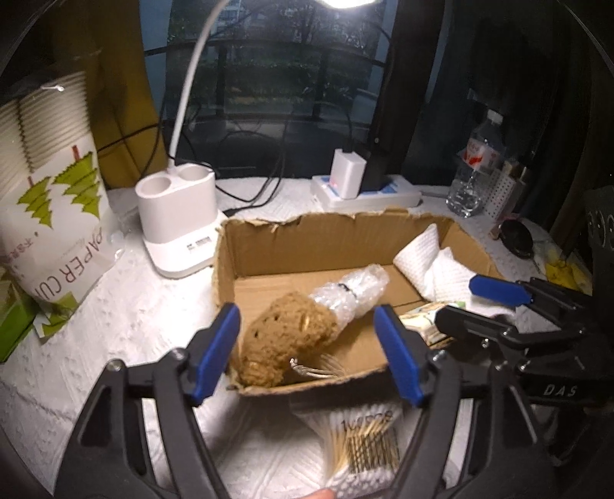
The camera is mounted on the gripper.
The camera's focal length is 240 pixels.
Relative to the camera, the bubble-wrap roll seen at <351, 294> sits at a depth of 17.5 cm.
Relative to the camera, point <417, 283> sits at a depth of 22.7 cm.
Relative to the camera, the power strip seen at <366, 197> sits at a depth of 33.0 cm.
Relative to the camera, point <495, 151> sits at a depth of 29.2 cm.
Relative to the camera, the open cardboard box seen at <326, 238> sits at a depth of 21.2 cm.
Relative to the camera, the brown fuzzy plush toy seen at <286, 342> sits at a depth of 13.6 cm.
